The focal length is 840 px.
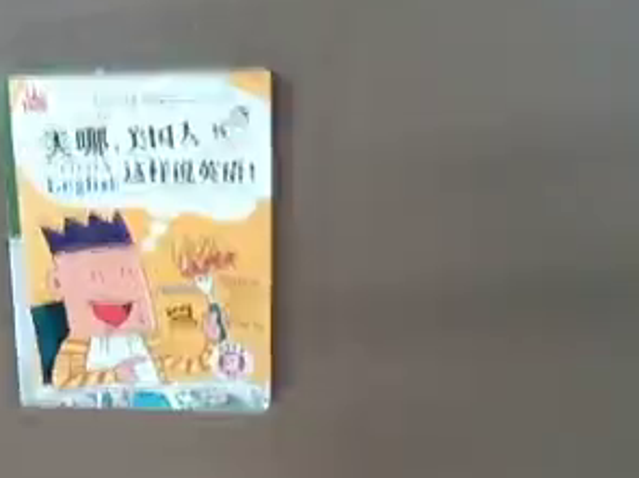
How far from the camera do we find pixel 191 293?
23.02 inches

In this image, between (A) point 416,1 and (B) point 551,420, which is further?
(B) point 551,420

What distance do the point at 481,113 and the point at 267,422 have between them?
0.886ft

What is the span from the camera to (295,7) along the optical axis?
1.909 feet

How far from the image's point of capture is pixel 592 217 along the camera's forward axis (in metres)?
0.622

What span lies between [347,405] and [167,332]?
0.149 meters

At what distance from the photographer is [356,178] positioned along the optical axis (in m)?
0.605

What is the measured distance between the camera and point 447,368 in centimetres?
63.5

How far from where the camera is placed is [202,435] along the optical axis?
63.3cm

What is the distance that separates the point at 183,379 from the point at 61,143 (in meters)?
0.187

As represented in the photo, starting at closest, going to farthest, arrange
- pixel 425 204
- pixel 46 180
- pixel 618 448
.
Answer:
1. pixel 46 180
2. pixel 425 204
3. pixel 618 448

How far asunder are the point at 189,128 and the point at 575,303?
0.993 feet

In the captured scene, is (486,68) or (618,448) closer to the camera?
(486,68)

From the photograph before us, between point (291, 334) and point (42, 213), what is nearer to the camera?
point (42, 213)

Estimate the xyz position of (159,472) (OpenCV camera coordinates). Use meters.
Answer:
(-0.125, 0.183, 0.636)

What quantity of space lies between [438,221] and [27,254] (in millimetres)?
291

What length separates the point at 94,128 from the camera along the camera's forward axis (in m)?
0.559

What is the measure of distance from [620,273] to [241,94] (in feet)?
0.977

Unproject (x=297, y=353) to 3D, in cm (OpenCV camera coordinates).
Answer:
(-1.7, 8.6, 62.6)

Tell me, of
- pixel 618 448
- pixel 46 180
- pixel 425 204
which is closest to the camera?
pixel 46 180

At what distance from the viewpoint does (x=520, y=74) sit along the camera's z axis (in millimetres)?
601

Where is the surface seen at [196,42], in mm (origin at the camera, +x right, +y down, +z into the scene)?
(-85, -133, 582)

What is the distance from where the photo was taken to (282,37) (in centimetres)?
58.5
